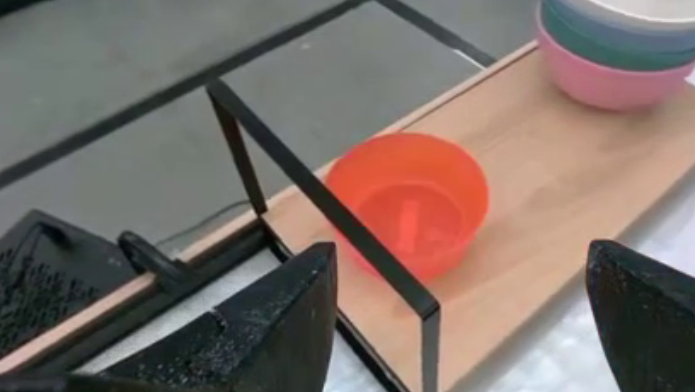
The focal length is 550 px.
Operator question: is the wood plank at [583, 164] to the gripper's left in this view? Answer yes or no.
No
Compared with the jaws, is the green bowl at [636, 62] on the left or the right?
right
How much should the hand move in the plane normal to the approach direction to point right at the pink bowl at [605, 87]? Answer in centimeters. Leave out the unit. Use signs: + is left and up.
(-15.2, -3.8)
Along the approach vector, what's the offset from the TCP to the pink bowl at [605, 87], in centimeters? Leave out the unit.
36.7
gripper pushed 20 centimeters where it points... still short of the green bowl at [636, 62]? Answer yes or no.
Yes
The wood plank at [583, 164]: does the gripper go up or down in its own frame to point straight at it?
down
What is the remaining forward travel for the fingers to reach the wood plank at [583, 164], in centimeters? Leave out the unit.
34.9
